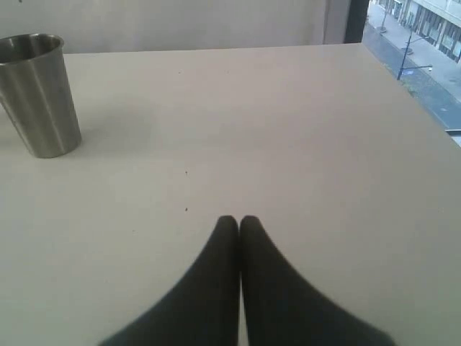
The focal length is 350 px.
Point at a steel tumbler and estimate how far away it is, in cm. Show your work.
Location: (39, 94)
Opposite edges: (24, 34), (48, 157)
Size in pixels = √((48 - 24)² + (157 - 34)²) = 125 px
Actual size ≈ 14.6 cm
Depth = focal length × actual size / size in pixels = 350 × 14.6 / 125 = 40.9 cm
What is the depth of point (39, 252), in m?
0.32
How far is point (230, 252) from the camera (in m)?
0.09
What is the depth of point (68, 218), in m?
0.35
